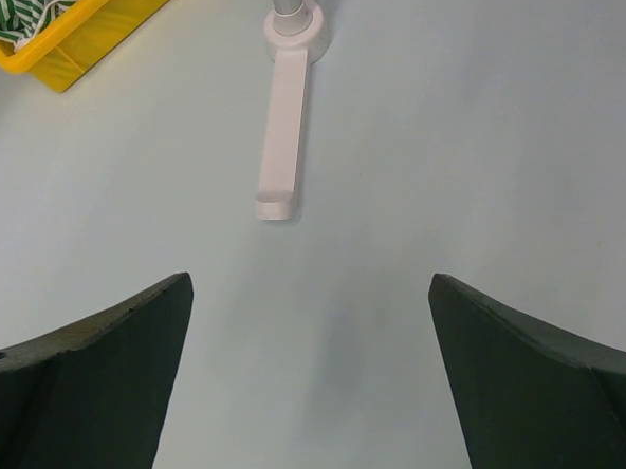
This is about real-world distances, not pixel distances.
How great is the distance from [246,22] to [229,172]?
168 mm

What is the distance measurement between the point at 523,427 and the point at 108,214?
37.2 cm

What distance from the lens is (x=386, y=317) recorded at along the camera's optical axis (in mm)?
292

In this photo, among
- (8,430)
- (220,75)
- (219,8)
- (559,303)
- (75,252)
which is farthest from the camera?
(219,8)

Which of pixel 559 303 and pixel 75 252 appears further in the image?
pixel 75 252

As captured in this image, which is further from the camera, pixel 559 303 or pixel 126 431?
pixel 559 303

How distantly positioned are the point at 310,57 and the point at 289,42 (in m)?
0.023

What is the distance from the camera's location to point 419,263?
29.9cm

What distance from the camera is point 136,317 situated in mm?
104

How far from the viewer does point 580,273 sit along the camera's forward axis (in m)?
0.275

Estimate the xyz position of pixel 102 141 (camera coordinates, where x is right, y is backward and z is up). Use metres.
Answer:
(-0.207, -0.402, 0.092)

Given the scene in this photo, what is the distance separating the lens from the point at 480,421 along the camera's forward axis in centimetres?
10.6

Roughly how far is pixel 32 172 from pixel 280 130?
264 millimetres

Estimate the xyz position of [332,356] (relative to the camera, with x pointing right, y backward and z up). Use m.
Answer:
(0.014, -0.292, -0.086)

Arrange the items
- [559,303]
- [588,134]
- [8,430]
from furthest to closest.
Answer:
[588,134] → [559,303] → [8,430]

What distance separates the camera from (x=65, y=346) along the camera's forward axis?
0.083 metres

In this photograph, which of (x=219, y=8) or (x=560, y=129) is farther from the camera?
(x=219, y=8)

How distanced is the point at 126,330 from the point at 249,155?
0.907 ft

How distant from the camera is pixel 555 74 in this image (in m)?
0.324

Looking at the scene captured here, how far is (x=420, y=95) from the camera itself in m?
0.343

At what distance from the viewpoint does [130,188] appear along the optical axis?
376mm

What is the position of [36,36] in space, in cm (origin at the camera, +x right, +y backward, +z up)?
(-25.7, -38.0, 18.4)

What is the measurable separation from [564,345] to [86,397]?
3.82 inches
